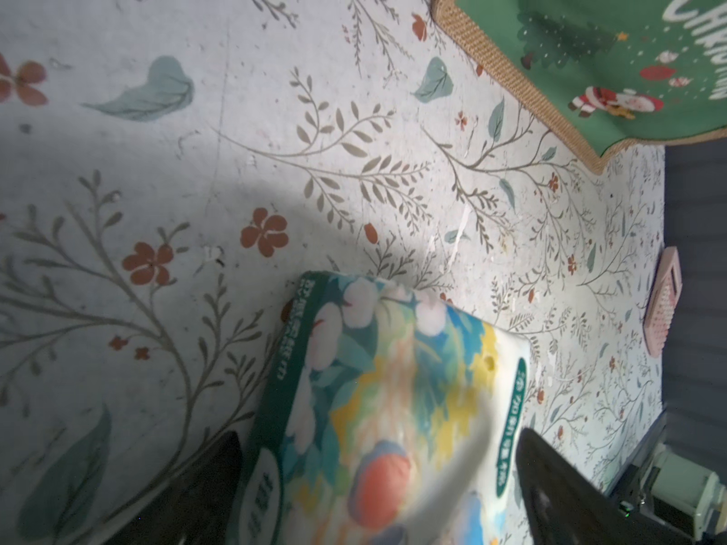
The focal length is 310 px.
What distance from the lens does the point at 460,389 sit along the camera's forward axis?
87 mm

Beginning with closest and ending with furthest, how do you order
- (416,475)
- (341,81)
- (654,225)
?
1. (416,475)
2. (341,81)
3. (654,225)

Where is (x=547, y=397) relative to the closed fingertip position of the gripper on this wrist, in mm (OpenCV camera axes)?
(150, 48, 154)

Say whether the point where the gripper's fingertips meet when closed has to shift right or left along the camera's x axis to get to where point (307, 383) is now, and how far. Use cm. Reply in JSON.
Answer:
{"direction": "left", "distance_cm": 2.0}

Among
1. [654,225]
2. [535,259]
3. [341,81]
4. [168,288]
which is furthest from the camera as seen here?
[654,225]

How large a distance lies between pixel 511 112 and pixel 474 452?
206 millimetres

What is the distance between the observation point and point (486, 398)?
0.303 ft

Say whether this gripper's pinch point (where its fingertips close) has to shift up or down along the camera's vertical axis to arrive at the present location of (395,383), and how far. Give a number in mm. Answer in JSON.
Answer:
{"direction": "up", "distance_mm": 23}

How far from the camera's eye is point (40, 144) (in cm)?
8.1

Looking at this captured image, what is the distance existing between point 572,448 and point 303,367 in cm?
32.4

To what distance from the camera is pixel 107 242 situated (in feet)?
0.292

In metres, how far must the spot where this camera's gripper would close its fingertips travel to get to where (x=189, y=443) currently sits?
0.061

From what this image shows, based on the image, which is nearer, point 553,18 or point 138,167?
point 138,167

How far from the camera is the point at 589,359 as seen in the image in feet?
0.992

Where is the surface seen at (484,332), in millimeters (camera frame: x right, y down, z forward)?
(39, 18, 97)

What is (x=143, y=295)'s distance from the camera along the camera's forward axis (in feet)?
0.309

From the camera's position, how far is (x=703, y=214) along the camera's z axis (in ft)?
1.543

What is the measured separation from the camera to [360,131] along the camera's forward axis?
0.136m

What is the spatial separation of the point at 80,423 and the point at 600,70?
304 millimetres

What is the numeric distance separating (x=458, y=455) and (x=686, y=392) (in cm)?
68.7

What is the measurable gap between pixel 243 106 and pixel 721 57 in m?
0.230

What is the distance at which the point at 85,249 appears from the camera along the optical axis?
0.284 ft

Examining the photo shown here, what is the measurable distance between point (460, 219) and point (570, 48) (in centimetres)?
12.9

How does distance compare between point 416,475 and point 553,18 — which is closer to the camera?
point 416,475

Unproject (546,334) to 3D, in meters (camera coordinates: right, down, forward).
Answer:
(0.152, 0.048, 0.246)

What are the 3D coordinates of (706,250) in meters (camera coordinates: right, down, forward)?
(0.559, -0.033, 0.469)

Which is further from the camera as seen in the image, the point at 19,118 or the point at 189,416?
the point at 189,416
